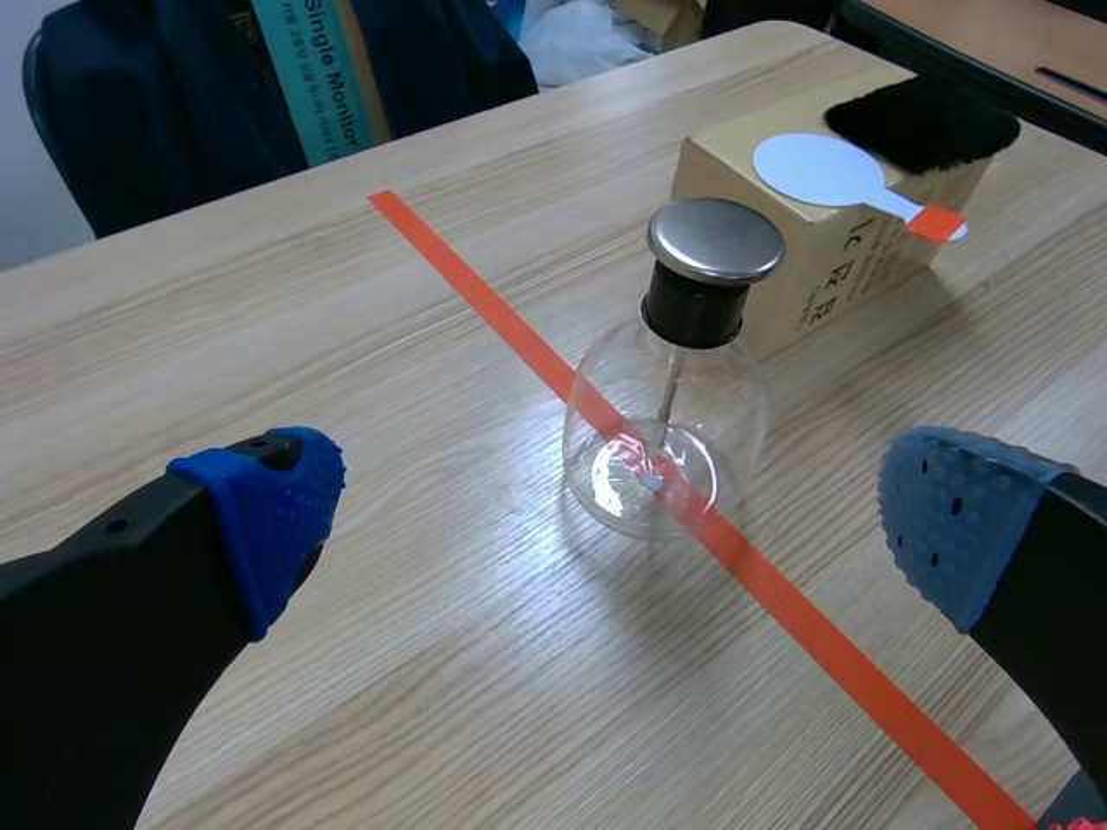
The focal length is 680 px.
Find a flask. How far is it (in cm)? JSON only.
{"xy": [666, 414], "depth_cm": 28.2}
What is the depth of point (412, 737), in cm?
27.9
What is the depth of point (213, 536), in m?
0.09
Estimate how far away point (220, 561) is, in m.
0.09
